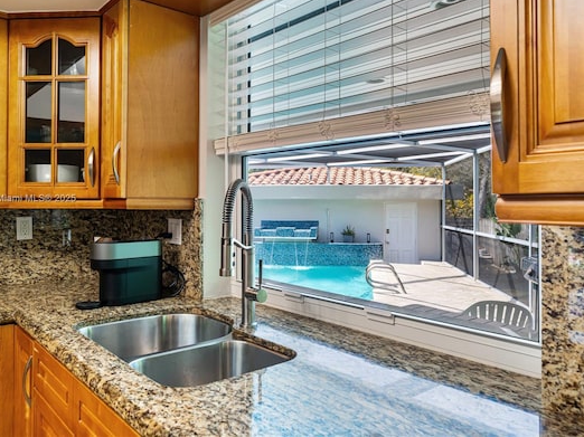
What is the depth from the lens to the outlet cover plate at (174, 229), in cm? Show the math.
Edges: (175, 218), (174, 244)
True size across the line of sight ≈ 12.6 cm
Size in pixels = √((175 − 174)² + (244 − 218)²) = 26 px
Focal length ≈ 460 px
Distance = focal length × true size ÷ size in pixels = 460 × 12.6 ÷ 26 = 222.9 cm
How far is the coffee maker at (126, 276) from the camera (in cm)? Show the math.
Edges: (90, 266), (162, 266)
True size across the line of sight ≈ 29.5 cm
Size in pixels = 162 − 90 = 72 px
Distance = focal length × true size ÷ size in pixels = 460 × 29.5 ÷ 72 = 188.5 cm
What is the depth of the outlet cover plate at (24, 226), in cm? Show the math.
Edges: (24, 216), (24, 240)
True size across the line of sight ≈ 13.1 cm
Size in pixels = 240 − 216 = 24 px
Distance = focal length × true size ÷ size in pixels = 460 × 13.1 ÷ 24 = 251.1 cm
